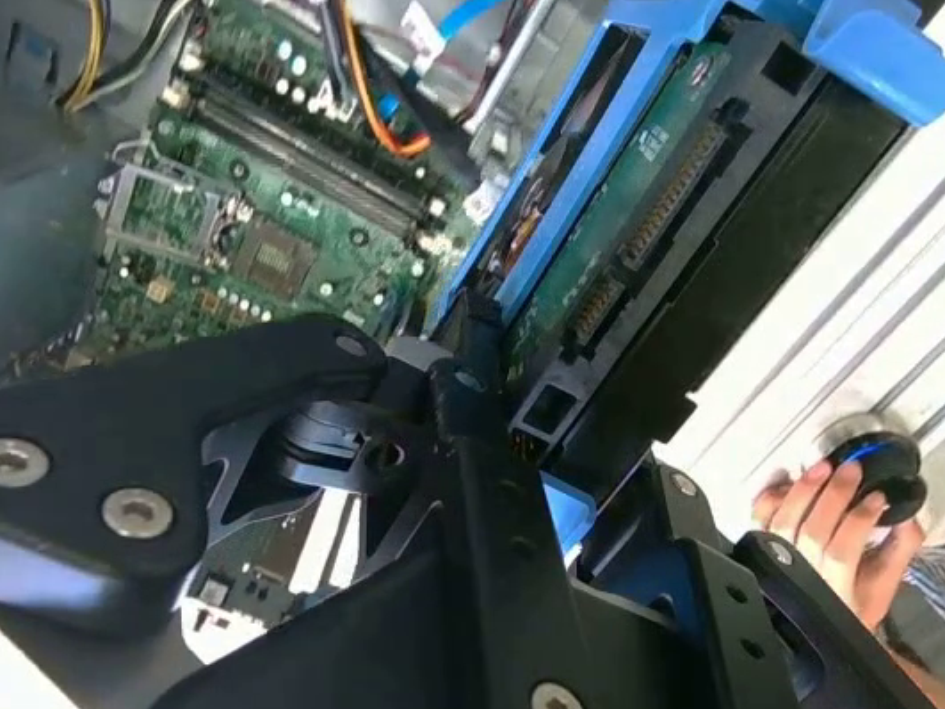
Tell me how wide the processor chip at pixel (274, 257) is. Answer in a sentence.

The processor chip at pixel (274, 257) measures 4.1 centimetres across.

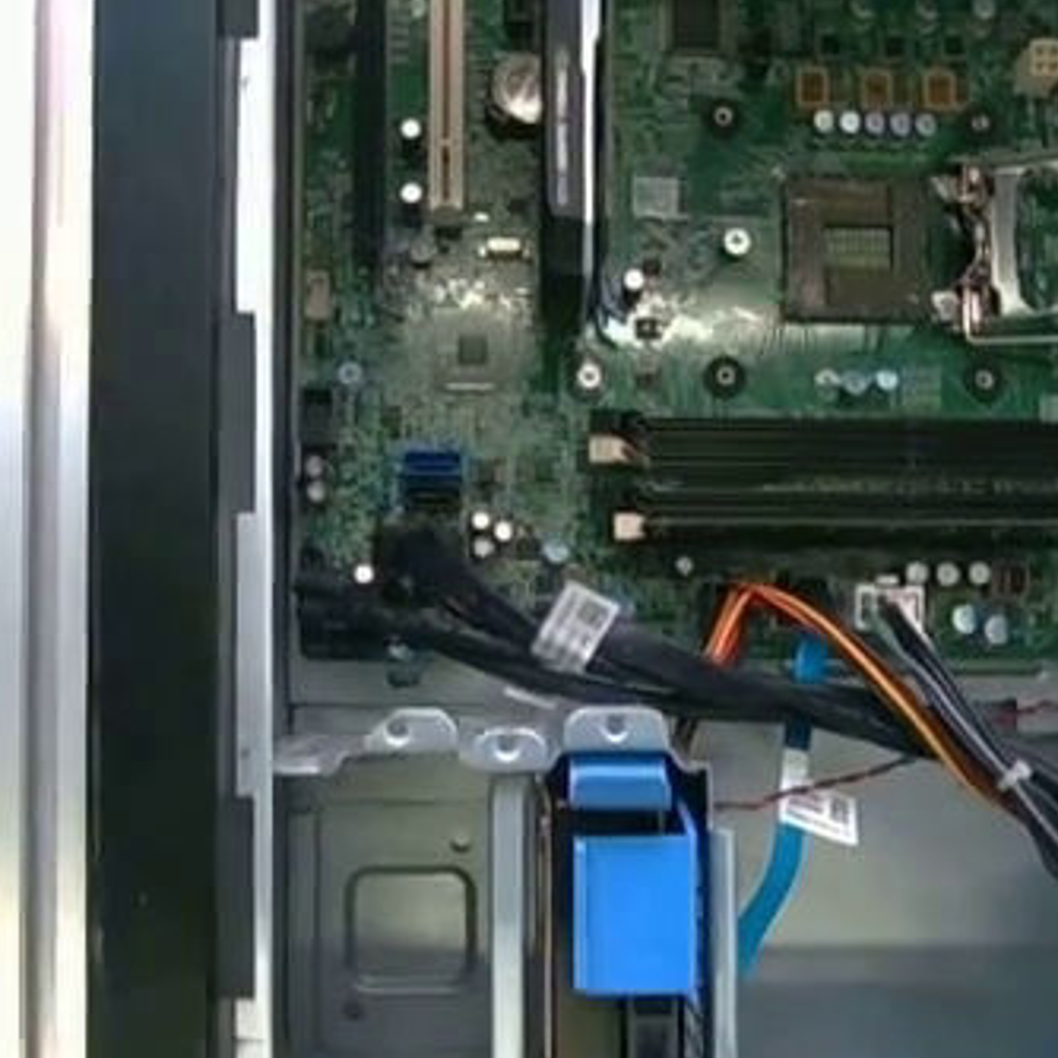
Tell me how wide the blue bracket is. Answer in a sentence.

The blue bracket measures 2.1 centimetres across.

